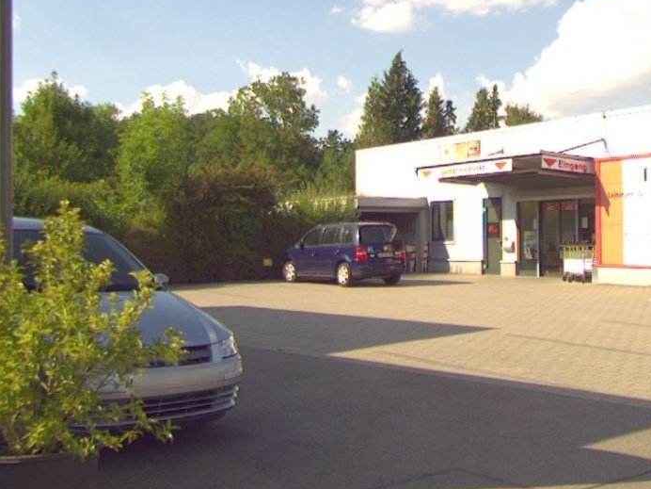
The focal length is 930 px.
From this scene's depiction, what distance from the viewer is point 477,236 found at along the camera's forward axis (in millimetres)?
30910

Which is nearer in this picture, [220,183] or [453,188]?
[220,183]

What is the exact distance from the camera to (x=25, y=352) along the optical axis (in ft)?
13.8

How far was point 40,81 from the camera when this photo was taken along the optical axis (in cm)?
3376

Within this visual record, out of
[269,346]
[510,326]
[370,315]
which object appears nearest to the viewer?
[269,346]

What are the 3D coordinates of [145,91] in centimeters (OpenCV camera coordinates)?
(-524, -429, 2736)

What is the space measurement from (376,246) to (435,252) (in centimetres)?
914

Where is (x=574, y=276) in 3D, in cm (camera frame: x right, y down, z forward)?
(665, 81, 2472)

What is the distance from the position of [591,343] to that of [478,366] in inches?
95.5

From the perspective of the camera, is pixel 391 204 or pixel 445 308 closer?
pixel 445 308

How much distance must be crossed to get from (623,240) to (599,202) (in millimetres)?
1201

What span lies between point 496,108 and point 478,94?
1758mm

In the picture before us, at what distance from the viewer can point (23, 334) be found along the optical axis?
4.15m

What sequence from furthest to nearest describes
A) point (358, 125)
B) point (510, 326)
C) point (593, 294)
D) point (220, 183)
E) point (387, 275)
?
point (358, 125) → point (220, 183) → point (387, 275) → point (593, 294) → point (510, 326)

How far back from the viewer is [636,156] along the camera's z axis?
23.1m

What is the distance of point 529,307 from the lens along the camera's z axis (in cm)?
1688

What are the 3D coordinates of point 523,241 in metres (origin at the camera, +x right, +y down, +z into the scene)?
(6.25, -0.09, 29.14)

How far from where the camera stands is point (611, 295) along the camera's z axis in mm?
19318

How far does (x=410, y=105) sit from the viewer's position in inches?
2206

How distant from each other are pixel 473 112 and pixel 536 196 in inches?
1230

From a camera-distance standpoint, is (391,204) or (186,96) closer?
(186,96)

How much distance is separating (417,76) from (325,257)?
33.6m

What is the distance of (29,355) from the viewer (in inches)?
156
